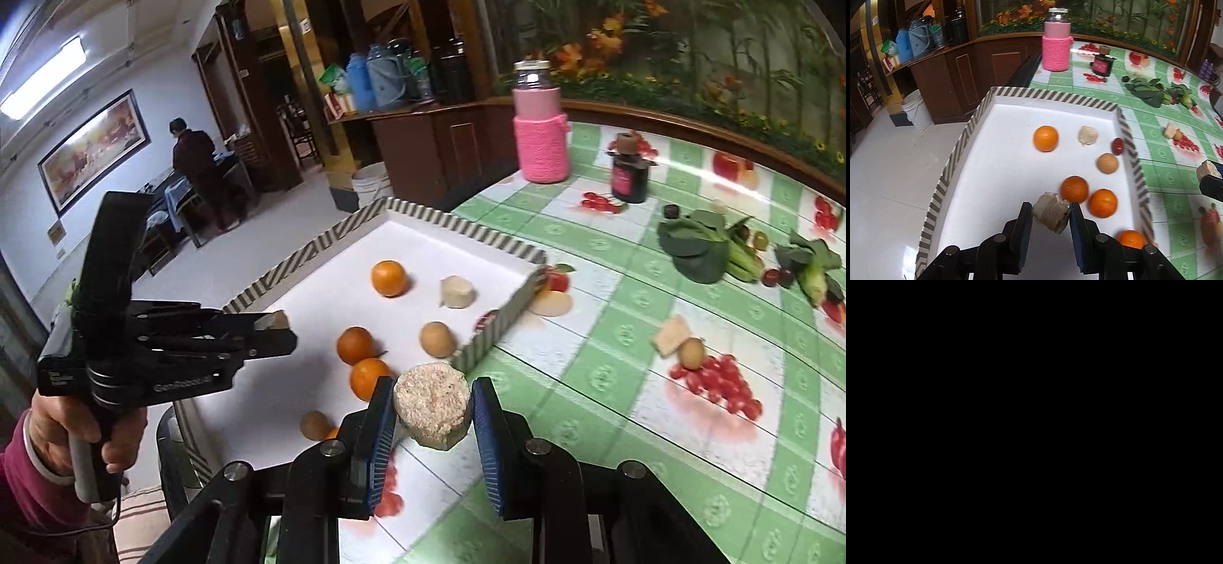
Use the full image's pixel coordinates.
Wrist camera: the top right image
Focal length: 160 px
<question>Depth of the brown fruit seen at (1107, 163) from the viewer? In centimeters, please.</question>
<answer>19.6 cm</answer>
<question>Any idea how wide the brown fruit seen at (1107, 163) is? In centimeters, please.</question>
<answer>2.8 cm</answer>
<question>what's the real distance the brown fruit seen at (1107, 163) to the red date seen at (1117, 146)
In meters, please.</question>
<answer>0.045 m</answer>
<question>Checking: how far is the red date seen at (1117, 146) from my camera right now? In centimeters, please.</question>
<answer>22.3 cm</answer>
